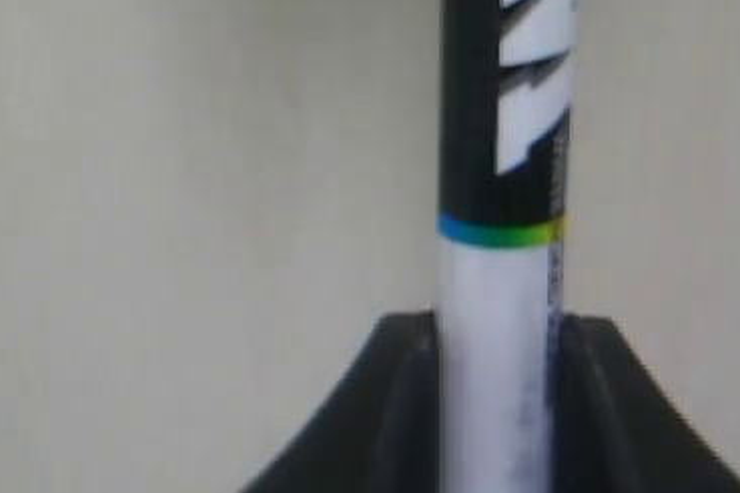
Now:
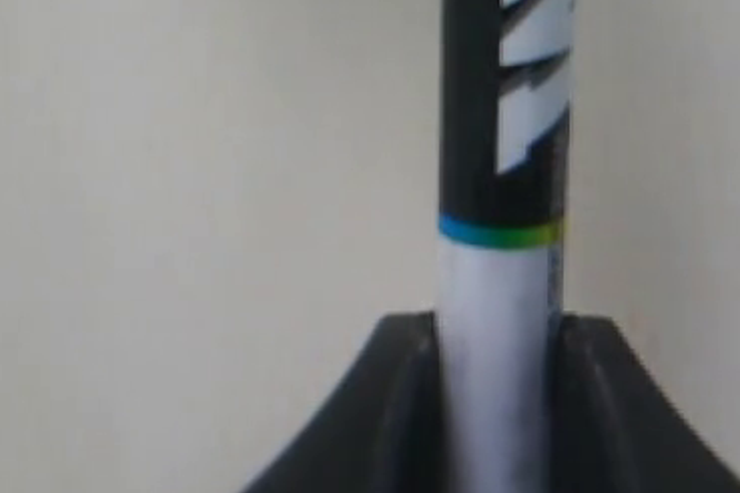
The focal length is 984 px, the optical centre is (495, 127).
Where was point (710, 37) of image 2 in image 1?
out of view
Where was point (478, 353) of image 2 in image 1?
moved
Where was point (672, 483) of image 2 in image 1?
on the gripper
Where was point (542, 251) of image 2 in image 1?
moved
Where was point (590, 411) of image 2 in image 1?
on the gripper
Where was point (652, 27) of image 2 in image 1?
out of view
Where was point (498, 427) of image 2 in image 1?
moved
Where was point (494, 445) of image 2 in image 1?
moved
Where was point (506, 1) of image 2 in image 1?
moved
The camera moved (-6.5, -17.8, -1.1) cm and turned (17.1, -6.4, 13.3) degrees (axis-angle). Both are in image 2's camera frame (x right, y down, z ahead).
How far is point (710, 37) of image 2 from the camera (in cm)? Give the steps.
Match in image 1: out of view, so can't triangulate
Depth ~ 14.5 cm
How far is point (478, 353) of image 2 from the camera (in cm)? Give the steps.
Match in image 1: it moved, so can't triangulate
Depth ~ 10.1 cm
